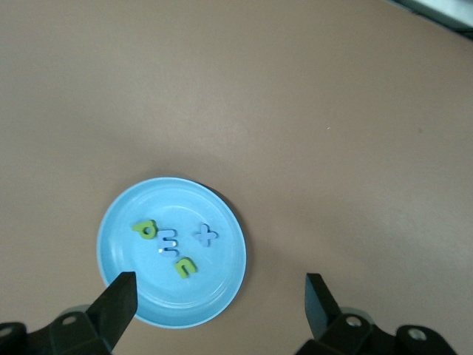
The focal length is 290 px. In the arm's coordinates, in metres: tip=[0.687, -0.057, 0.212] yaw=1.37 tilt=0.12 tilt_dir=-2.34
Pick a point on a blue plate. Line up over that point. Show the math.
Blue plate: at (176, 299)
Spot straight below the gripper: (248, 224)
Offset right in the picture ≈ -0.099 m
Offset up in the picture ≈ -0.101 m
Picture right, in the arm's axes = (cos(yaw), sin(yaw)) = (cos(1.37), sin(1.37)) = (0.199, 0.980)
Picture up, in the arm's axes = (-sin(yaw), cos(yaw)) = (-0.980, 0.199)
Move = offset right * picture right + offset up * picture up = -0.099 * (0.199, 0.980) + (-0.101) * (-0.980, 0.199) = (0.079, -0.117) m
New position = tip + move = (0.687, -0.057) + (0.079, -0.117) = (0.766, -0.174) m
Distance to move = sqrt(0.079^2 + (-0.117)^2) = 0.141 m
Already lined up (within 0.02 m)? 0.141 >= 0.02, so no
